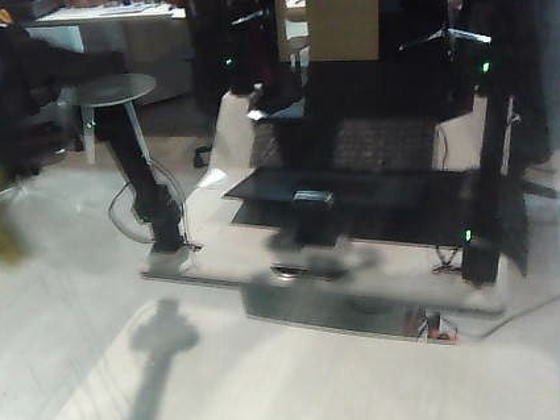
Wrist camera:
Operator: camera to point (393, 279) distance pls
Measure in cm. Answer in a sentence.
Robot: It's about 112.4 cm away.
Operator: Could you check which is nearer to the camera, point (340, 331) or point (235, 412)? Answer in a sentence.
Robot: It looks like point (235, 412) is nearer.
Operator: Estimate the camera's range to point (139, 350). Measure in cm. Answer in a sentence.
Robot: Its depth is about 104.3 cm.
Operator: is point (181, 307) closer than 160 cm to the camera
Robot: yes
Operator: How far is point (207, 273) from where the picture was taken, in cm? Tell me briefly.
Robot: Around 119.0 cm.
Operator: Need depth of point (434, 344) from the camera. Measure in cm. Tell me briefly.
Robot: 100.2 cm, roughly.
